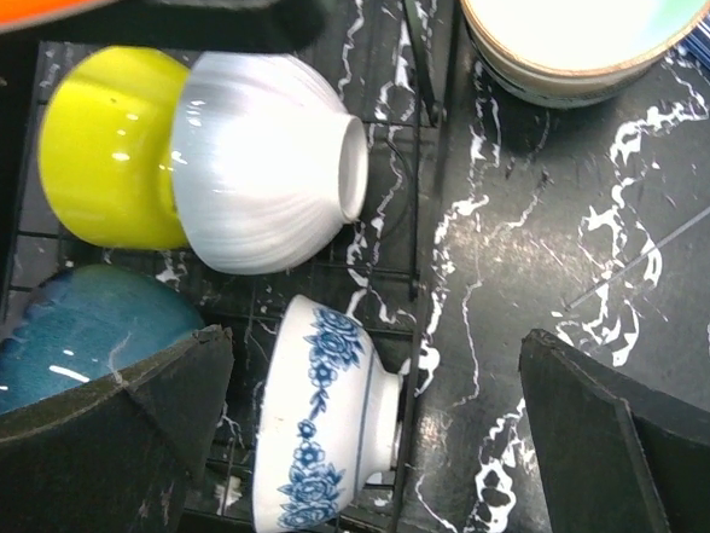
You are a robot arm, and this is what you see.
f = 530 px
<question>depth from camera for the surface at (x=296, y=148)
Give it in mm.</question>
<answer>237</answer>
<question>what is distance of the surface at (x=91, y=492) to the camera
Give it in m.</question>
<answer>0.084</answer>
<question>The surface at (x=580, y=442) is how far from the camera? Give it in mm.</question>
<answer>97</answer>
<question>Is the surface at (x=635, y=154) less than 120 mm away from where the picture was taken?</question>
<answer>No.</answer>
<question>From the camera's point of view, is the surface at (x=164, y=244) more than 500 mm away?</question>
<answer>No.</answer>
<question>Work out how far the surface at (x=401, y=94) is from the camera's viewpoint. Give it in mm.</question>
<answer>342</answer>
